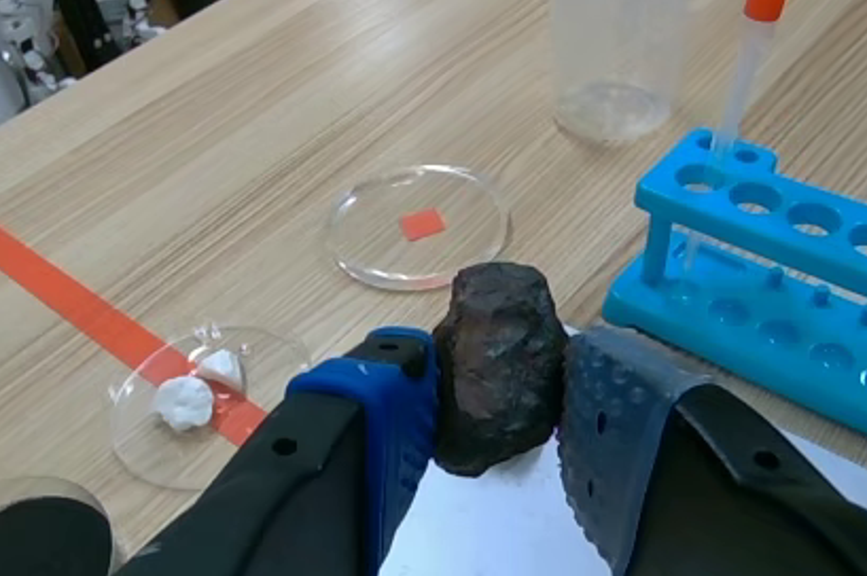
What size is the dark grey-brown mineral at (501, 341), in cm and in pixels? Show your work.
True size ≈ 3.4 cm
Opposite edges: (501, 263), (501, 460)
Size in pixels = 460 - 263 = 197 px
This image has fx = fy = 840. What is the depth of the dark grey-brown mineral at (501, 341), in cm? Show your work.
Depth = focal length × true size / size in pixels = 840 × 3.4 / 197 = 14.5 cm
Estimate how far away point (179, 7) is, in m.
2.065
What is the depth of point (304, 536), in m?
0.096
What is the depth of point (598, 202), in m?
0.414
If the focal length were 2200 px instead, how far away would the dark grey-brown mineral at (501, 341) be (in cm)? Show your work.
Depth = focal length × true size / size in pixels = 2200 × 3.4 / 197 = 38.0 cm
